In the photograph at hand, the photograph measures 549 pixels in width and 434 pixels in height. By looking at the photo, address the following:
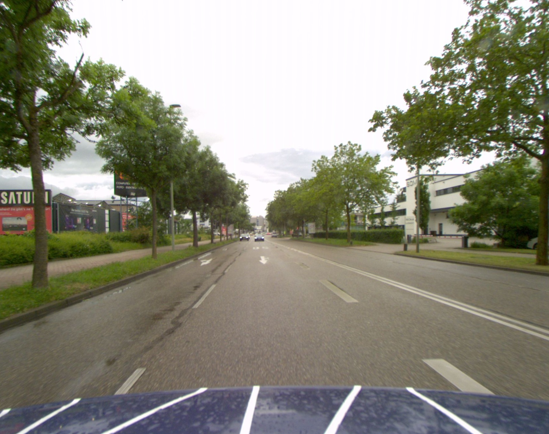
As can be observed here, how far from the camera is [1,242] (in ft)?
44.6

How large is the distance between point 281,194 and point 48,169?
62.0 metres

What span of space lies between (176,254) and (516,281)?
1677 cm

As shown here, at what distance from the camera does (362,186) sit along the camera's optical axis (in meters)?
35.8

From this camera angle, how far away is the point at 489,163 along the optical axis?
23.7 metres

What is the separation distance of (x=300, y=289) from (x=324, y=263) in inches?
262

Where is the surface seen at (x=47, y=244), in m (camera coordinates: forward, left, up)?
(15.69, 12.53, -1.51)

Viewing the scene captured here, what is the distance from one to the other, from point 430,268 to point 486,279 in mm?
2930

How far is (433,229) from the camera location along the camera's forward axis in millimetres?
52445

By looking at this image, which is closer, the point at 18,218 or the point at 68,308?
the point at 68,308

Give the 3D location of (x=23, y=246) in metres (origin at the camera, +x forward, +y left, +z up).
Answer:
(14.24, 12.65, -1.47)

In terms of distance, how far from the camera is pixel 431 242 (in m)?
34.0

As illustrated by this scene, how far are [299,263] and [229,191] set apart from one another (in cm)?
1249

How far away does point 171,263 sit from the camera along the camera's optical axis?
16.0 m

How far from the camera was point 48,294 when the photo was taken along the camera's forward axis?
23.1 ft

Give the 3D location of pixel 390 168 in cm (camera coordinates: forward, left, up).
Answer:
(3838, -1415, 589)

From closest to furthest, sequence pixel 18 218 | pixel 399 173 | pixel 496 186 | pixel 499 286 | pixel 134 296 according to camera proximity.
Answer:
pixel 134 296 → pixel 499 286 → pixel 496 186 → pixel 18 218 → pixel 399 173

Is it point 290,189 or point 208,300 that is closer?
point 208,300

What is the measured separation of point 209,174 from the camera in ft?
85.6

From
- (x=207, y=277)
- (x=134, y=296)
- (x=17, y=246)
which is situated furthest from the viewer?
(x=17, y=246)

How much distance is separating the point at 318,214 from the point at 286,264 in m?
41.6

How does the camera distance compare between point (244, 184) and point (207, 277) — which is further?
point (244, 184)

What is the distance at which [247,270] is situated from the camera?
13.2 metres
